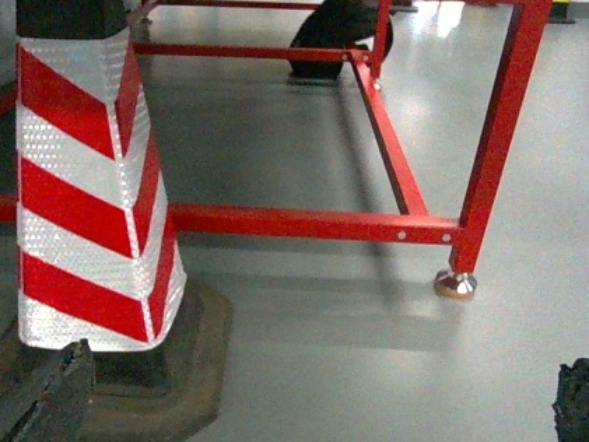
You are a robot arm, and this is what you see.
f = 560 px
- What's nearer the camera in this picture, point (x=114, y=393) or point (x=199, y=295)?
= point (x=114, y=393)
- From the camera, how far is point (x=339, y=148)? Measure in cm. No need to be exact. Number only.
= 176
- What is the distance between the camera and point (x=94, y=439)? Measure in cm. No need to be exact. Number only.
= 74
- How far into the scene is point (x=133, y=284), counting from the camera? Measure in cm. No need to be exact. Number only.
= 72
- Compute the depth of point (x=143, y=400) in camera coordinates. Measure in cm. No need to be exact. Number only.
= 78
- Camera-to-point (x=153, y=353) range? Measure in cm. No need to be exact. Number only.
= 78
